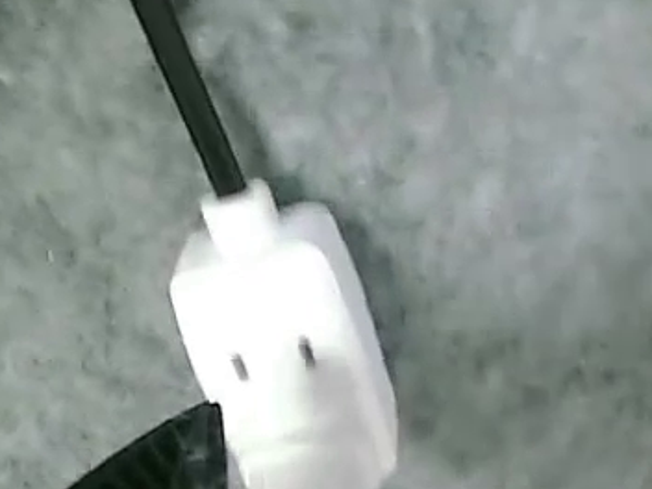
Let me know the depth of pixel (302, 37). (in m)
0.126 m.

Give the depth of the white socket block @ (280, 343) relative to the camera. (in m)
0.134 m.

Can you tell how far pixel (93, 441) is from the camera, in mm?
170 mm.

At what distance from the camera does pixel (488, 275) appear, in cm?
14.3 cm.

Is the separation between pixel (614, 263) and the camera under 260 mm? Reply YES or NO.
YES.

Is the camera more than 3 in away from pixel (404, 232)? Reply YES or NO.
YES.

